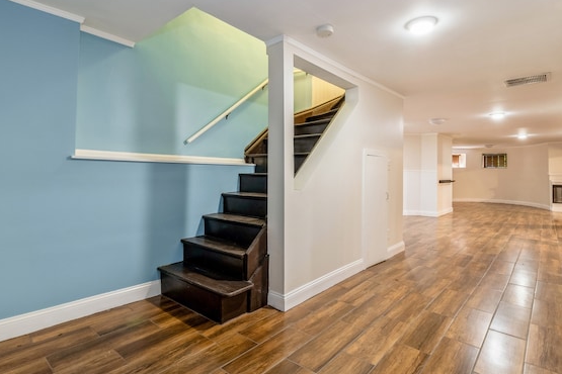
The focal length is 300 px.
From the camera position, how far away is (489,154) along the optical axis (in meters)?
12.3

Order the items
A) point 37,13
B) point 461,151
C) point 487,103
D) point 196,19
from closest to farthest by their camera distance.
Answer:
point 37,13
point 196,19
point 487,103
point 461,151

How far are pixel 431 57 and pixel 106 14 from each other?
2.85 m

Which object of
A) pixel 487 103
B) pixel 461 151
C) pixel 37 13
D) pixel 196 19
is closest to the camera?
pixel 37 13

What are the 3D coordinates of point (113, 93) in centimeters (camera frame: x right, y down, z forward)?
(-147, -82, 256)

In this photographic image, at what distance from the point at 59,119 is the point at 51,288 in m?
1.25

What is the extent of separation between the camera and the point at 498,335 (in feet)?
7.25

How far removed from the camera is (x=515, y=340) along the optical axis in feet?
7.03

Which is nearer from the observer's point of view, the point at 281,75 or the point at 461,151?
the point at 281,75

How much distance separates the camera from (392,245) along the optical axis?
4277mm

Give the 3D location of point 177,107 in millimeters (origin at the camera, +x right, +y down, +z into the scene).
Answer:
(-1062, -816, 3018)

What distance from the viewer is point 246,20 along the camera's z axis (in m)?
2.24

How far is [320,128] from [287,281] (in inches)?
76.8

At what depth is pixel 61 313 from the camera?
2.19 meters

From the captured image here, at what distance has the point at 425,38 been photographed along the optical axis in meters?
2.54

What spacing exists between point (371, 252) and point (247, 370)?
93.7 inches

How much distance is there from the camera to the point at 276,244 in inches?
101

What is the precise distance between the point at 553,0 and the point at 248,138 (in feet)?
9.49

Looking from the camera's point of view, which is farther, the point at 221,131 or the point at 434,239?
the point at 434,239

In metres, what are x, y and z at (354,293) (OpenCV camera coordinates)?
(0.71, 1.03, 2.91)

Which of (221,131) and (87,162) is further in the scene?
(221,131)

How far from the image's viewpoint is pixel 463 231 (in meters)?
6.18

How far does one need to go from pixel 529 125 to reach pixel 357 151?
5916 millimetres
